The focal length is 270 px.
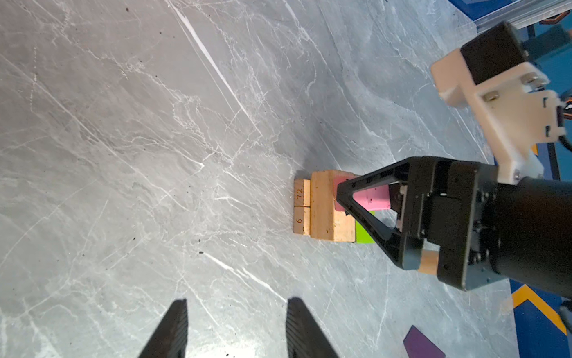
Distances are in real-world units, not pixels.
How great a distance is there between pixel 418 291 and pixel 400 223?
27.0cm

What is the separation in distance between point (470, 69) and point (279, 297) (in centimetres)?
22.2

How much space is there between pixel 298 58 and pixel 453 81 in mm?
156

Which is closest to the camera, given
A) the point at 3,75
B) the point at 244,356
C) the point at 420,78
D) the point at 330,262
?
the point at 3,75

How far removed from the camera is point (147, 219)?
19.2cm

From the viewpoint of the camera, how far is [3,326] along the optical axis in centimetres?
13.6

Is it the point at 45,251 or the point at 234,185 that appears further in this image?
the point at 234,185

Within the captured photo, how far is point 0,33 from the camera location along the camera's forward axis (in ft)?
0.449

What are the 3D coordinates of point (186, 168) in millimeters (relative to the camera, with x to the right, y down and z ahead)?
(-82, -8, 214)

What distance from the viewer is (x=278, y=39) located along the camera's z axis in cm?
29.0

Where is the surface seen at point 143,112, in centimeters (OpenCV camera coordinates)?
(-11.0, -4.7, 19.3)

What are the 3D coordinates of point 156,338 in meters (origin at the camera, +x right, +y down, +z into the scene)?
(-0.035, 0.041, 0.073)

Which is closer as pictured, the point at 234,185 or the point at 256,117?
the point at 234,185

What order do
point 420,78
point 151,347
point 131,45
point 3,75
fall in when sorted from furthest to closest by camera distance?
point 420,78 → point 131,45 → point 3,75 → point 151,347

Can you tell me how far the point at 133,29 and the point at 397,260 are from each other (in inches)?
9.62

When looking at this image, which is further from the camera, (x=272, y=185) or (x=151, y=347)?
(x=272, y=185)

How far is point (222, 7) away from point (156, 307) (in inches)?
9.75

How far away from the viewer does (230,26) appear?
250mm

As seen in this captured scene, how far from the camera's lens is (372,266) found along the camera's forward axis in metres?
0.364

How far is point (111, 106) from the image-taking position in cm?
17.8

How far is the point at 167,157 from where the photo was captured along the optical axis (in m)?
0.204

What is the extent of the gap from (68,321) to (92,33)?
0.182 metres

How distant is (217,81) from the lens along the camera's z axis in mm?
237
